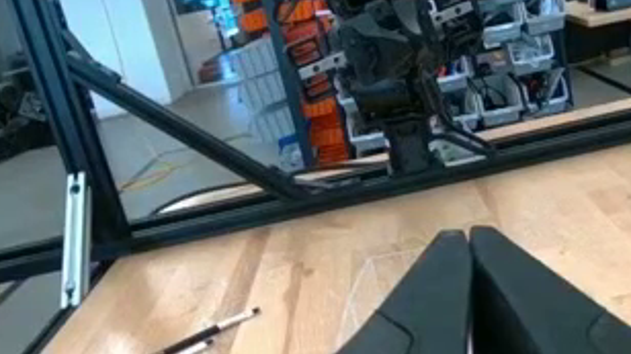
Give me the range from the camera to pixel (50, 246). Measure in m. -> Approx. 0.881 m.
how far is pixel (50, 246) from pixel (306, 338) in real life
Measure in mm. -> Approx. 492 mm.
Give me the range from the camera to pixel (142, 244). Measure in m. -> Approx. 0.818 m.
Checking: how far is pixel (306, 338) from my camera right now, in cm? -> Approx. 51.2 cm.
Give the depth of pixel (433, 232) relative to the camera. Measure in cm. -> Approx. 63.3 cm.
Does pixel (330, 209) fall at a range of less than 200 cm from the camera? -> Yes.
